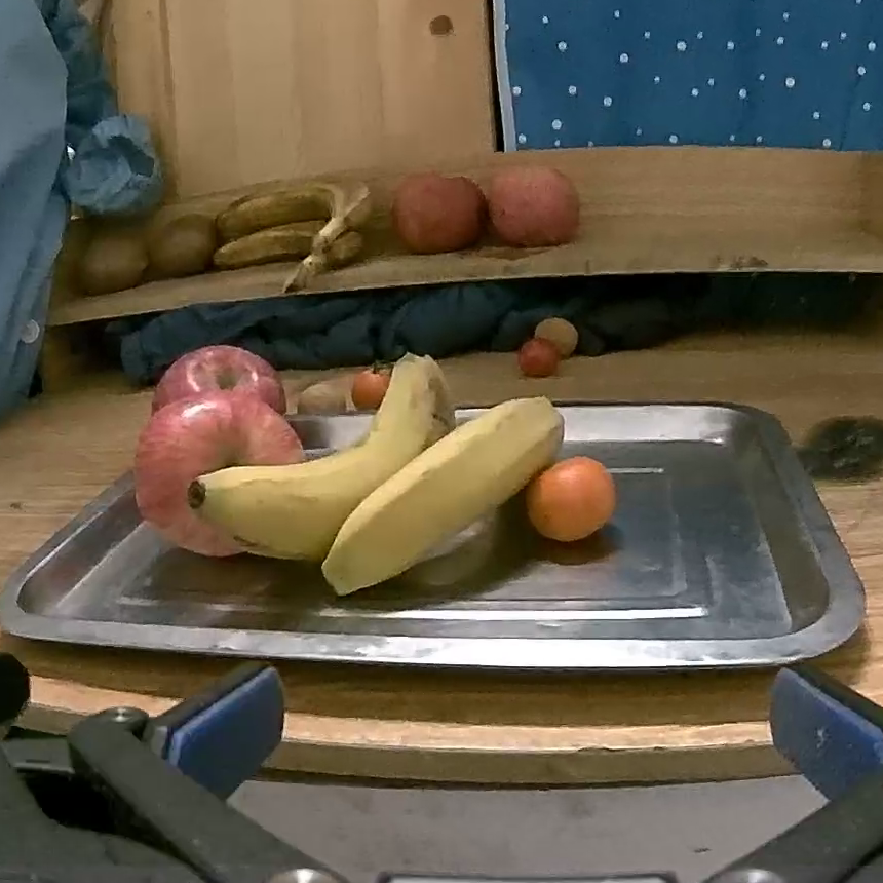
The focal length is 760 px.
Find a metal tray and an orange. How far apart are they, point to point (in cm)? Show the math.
Metal tray: pixel (725, 596), depth ≈ 23.8 cm
Orange: pixel (571, 498), depth ≈ 26.6 cm
Offset in the image plane ≈ 5.8 cm
Depth offset = 26.6 - 23.8 = 2.8 cm
Straight-line distance = sqrt(offset in the image plane^2 + depth offset^2) = sqrt(5.8^2 + 2.8^2) = 6.4 cm
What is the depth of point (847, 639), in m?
0.189
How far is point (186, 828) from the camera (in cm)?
6.2
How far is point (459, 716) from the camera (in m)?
0.197
